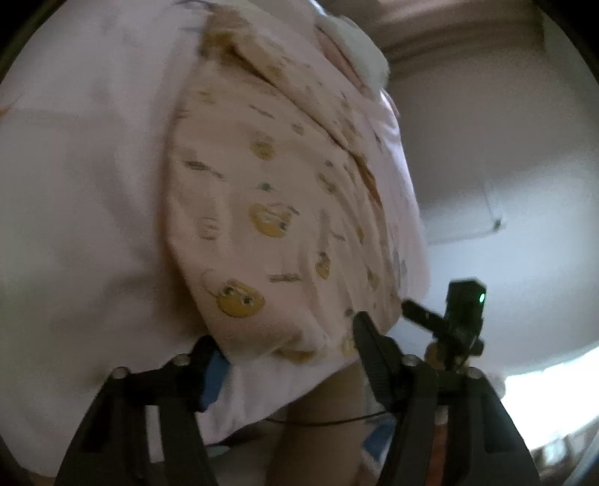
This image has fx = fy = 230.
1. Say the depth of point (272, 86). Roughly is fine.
About 0.20 m.
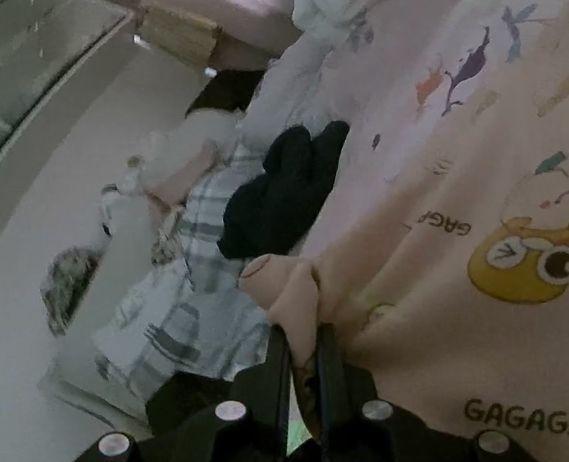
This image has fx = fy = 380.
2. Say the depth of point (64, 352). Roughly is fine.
About 0.95 m.
